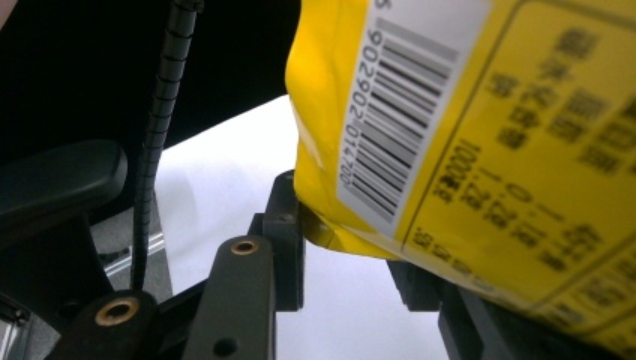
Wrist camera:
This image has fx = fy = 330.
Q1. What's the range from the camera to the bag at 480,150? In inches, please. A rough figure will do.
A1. Depth: 2in.

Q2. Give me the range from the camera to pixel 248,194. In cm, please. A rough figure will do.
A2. It's about 31cm away.

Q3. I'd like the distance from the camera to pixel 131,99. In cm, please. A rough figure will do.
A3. Depth: 73cm.

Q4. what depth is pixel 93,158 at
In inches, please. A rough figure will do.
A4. 11in or so.

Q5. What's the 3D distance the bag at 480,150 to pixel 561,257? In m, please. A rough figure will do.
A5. About 0.03m apart.

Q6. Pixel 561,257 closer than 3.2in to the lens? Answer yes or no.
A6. yes

